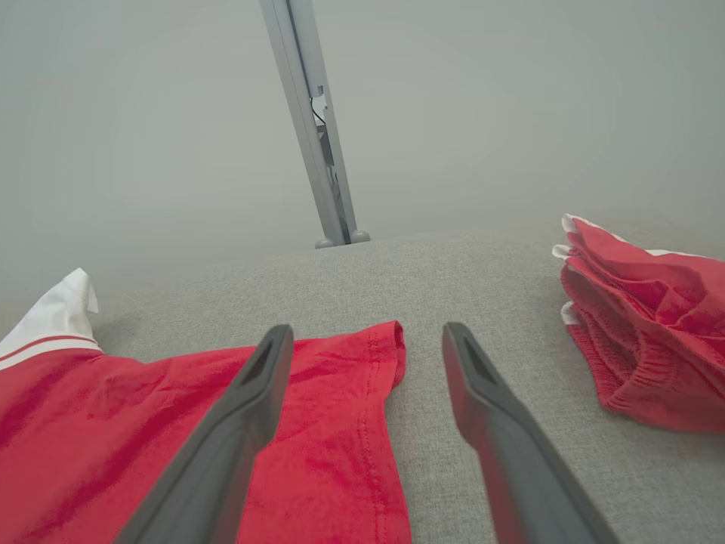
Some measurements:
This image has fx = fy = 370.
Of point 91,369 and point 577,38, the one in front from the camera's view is point 91,369.
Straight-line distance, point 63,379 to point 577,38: 30 inches.
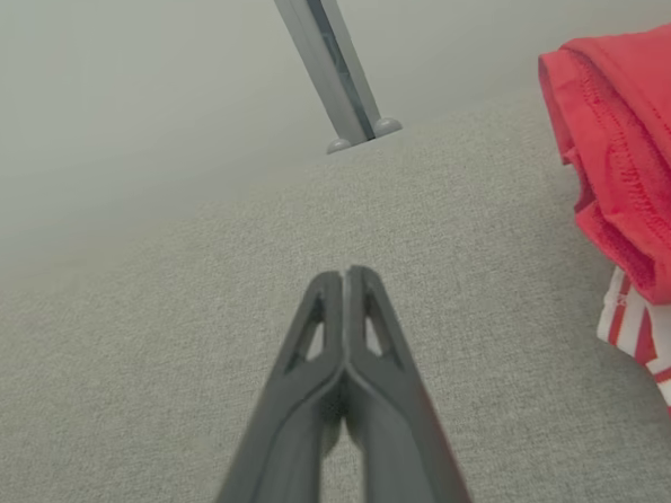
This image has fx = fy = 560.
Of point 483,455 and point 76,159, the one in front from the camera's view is point 483,455.
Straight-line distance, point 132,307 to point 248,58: 17 inches.
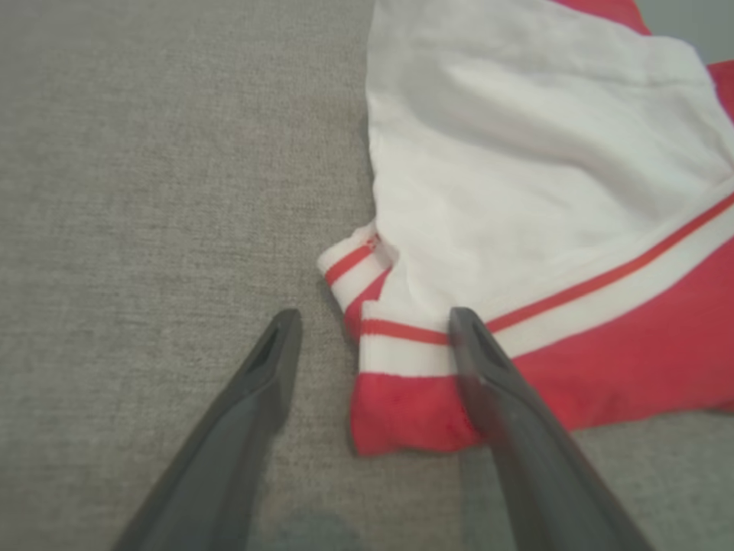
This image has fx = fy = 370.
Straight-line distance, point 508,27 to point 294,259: 4 inches.
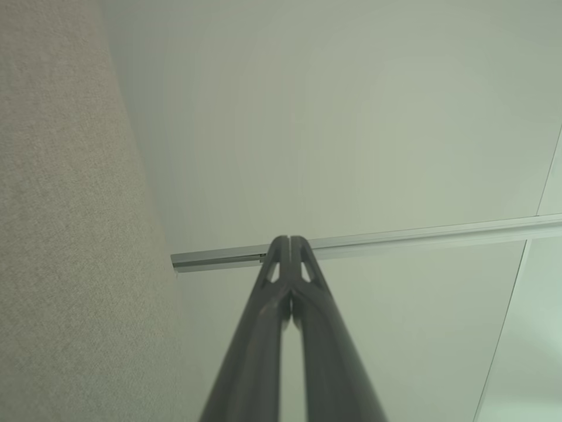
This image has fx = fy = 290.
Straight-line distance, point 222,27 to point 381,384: 45 inches.
